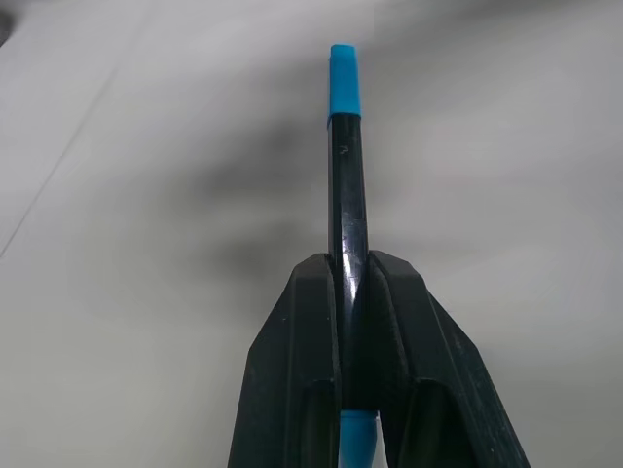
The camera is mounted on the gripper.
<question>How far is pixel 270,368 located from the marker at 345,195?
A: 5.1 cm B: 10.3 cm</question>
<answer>A</answer>
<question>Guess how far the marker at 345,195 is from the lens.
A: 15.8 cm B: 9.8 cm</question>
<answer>B</answer>
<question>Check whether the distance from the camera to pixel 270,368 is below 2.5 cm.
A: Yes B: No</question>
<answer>B</answer>
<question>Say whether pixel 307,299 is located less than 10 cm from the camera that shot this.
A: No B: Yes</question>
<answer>B</answer>
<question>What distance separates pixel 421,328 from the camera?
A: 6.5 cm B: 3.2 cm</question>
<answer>A</answer>
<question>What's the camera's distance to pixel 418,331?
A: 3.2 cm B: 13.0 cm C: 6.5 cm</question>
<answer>C</answer>
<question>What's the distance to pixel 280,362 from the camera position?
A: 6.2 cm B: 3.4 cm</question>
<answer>A</answer>
